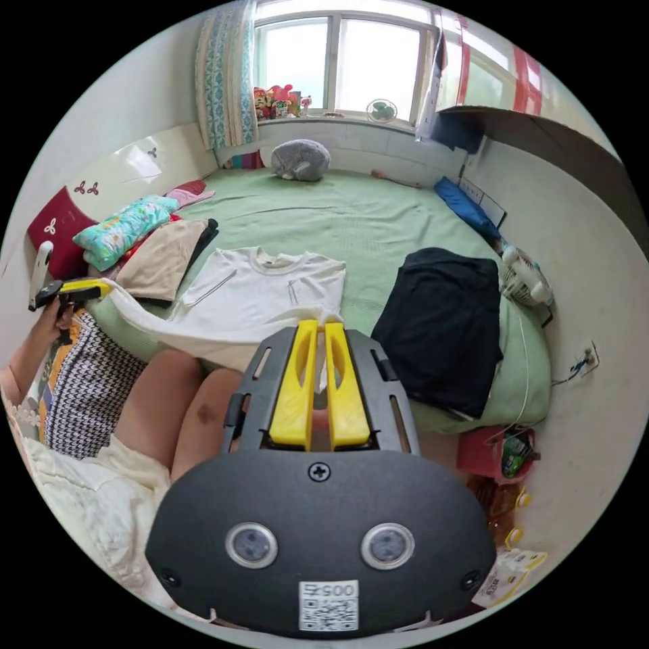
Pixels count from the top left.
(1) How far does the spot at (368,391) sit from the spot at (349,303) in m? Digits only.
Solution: 0.379
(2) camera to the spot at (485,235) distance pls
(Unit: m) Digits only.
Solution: 0.744
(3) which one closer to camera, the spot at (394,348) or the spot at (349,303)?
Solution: spot at (394,348)
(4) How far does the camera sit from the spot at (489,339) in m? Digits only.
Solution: 0.316
